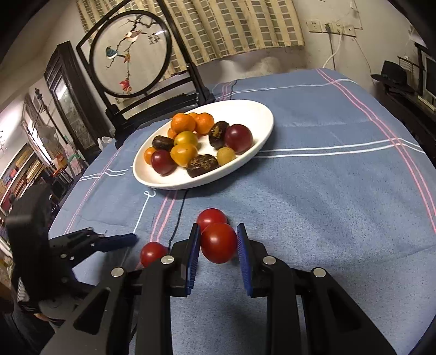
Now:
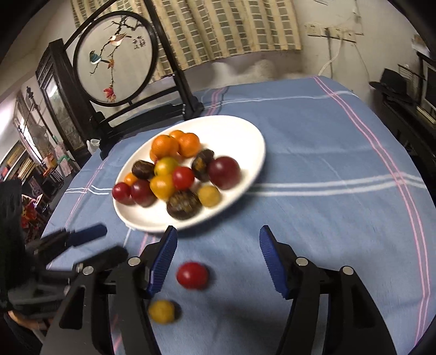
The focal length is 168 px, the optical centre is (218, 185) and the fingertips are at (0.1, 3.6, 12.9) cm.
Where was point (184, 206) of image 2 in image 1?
[203, 164]
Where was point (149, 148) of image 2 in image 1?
[167, 128]
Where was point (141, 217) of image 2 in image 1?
[161, 182]
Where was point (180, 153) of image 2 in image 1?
[196, 130]
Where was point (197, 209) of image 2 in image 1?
[215, 166]
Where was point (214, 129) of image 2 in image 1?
[227, 109]
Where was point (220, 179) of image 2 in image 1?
[235, 142]
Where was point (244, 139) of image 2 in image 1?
[255, 116]
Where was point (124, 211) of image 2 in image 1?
[145, 176]
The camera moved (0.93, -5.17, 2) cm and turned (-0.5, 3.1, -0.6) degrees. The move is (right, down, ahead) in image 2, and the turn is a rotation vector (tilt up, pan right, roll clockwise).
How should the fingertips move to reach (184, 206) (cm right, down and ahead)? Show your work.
In image 1: (203, 164)
Lens distortion: small
Corrected for the turn = (203, 164) rotated by (0.5, -3.1, 0.6) degrees = (194, 162)
Disparity in y = 162 − 206 = -44 px
Pixels from centre = 162 − 185 = -23 px
Depth = (focal length × move down − pixels from centre × move ahead) ÷ disparity = (168 × (-5.17) − (-23) × 2) ÷ (-44) = (-868.56 − (-46)) ÷ (-44) = -822.56 ÷ (-44) = 18.7 cm
Right of the camera = (x − centre x) × depth ÷ focal length = (184 − 218) × 18.7 ÷ 168 = -3.8 cm
Down from the camera = (y − centre y) × depth ÷ focal length = (206 − 185) × 18.7 ÷ 168 = 2.3 cm
From the fingertips = (right, down, depth) − fingertips = (-3.8, 2.3, 18.7) − (0.1, 3.6, 12.9) = (-3.9, -1.3, 5.8) cm
Between the fingers? no
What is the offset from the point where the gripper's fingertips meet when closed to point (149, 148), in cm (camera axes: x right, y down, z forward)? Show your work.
In image 1: (167, 128)
Lens distortion: too large to triangulate
Depth ≈ 32.5 cm
Right of the camera ≈ -14.5 cm
Down from the camera ≈ -7.7 cm
From the fingertips = (right, down, depth) − fingertips = (-14.5, -7.7, 32.5) − (0.1, 3.6, 12.9) = (-14.6, -11.3, 19.6) cm
Between the fingers? no
